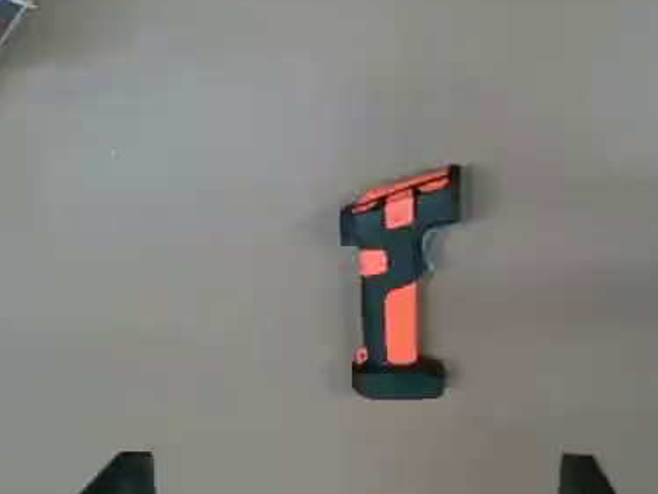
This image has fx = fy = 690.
Q: what is distance of the spot at pixel (338, 100) to the camera
In inches, please. Round it.
A: 23
Q: Give me the range from the camera to the spot at pixel (283, 80). In inches, please. Round it.
A: 23
Q: How far away does the spot at pixel (363, 383) sit from the point where this was shot in inches? Round it.
A: 23
Q: What's the distance from my viewpoint to the spot at pixel (637, 363) in inches? Round it.
A: 23
Q: How far from the camera would you say the spot at pixel (596, 69) is in inches? Round it.
A: 21
Q: distance from camera to the spot at pixel (276, 238) in inches? Round it.
A: 24
Q: How far away from the viewer does the spot at pixel (84, 22) sit in inches? Round it.
A: 23
